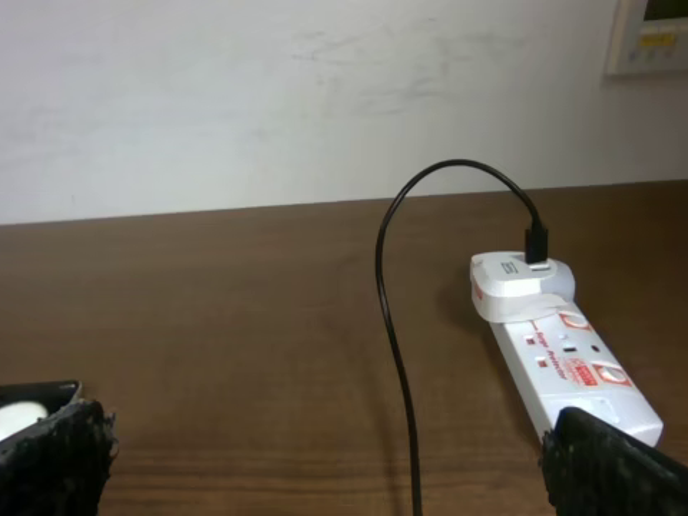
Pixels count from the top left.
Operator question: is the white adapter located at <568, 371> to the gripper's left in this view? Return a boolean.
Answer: False
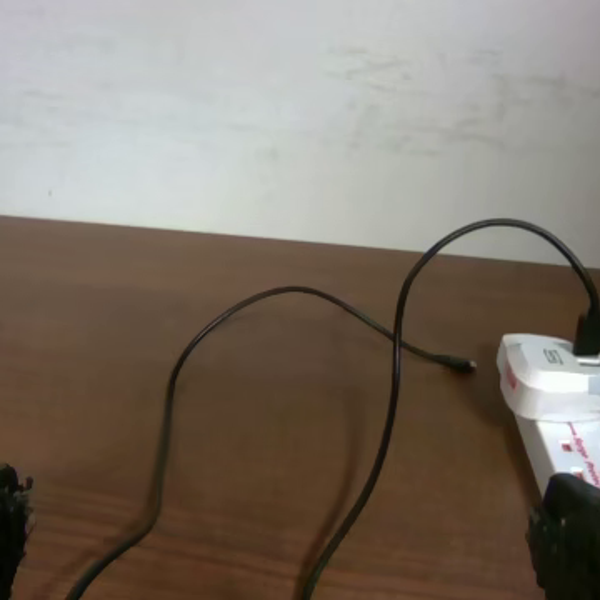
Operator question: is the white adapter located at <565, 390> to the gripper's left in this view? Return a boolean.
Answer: False
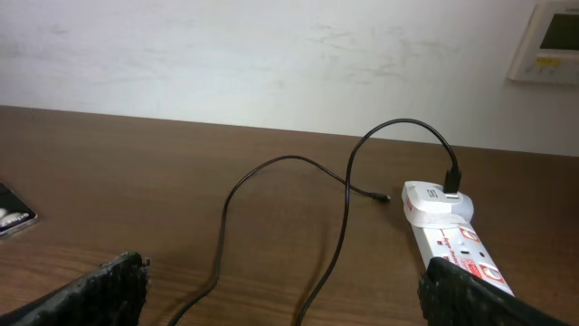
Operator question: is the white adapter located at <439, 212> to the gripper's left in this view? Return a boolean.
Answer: False
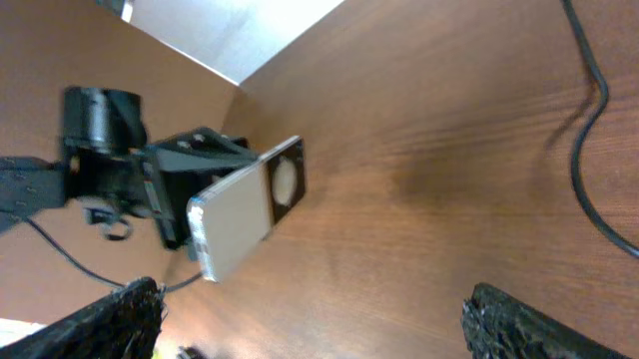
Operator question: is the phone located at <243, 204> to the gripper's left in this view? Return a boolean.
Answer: True
